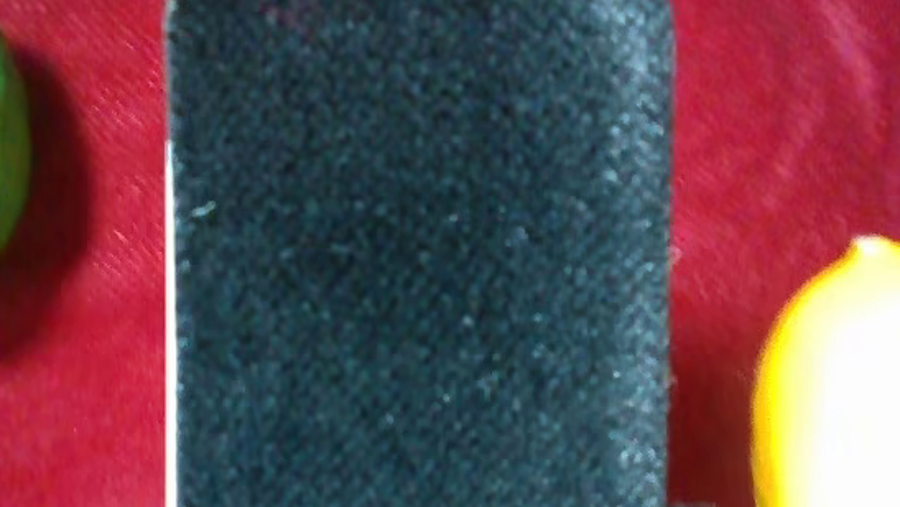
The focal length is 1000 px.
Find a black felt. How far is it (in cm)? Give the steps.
Location: (422, 122)
Edge pixels: (176, 327), (665, 327)
Span in pixels = 665 − 176 = 489 px
Actual span ≈ 4.8 cm
Distance from the camera = focal length × actual span / span in pixels = 1000 × 4.8 / 489 = 9.8 cm
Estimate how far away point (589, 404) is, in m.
0.099
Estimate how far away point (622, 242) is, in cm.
9.8
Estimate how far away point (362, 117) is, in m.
0.096
